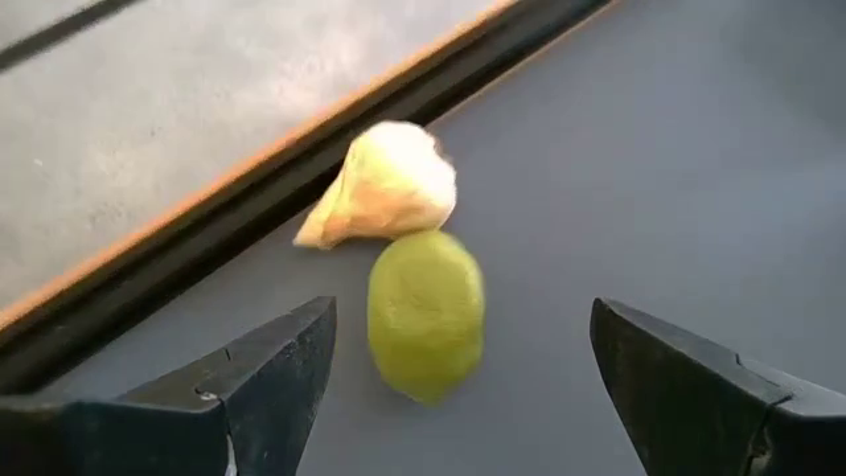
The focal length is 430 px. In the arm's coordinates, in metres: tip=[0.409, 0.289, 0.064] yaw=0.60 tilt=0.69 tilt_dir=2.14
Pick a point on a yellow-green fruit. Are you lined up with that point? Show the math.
Yellow-green fruit: at (427, 286)
Spot straight below the gripper: (457, 331)
Gap right in the image ≈ -0.009 m
Gap up in the image ≈ 0.015 m
Image right, in the arm's axes = (cos(yaw), sin(yaw)) = (cos(0.60), sin(0.60)) = (0.825, 0.565)
Image up, in the arm's axes = (-sin(yaw), cos(yaw)) = (-0.565, 0.825)
Move = gap right · image right + gap up · image up = -0.009 · (0.825, 0.565) + 0.015 · (-0.565, 0.825) = (-0.016, 0.007) m
New position = tip + move = (0.409, 0.289) + (-0.016, 0.007) = (0.393, 0.296) m
Distance to move = √((-0.016)² + 0.007²) = 0.017 m
Lined up (within 0.02 m)? 0.017 < 0.02, so yes
